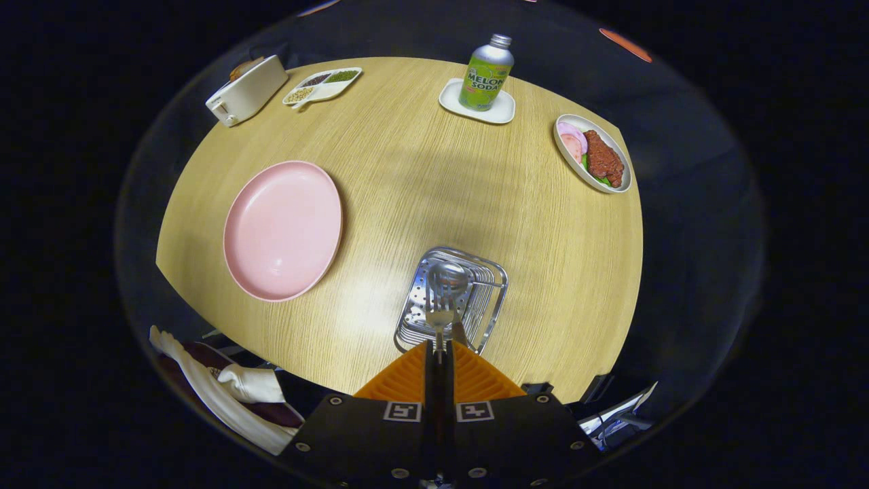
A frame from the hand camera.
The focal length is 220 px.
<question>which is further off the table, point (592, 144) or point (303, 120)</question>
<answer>point (592, 144)</answer>
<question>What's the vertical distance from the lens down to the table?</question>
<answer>25.3 centimetres</answer>
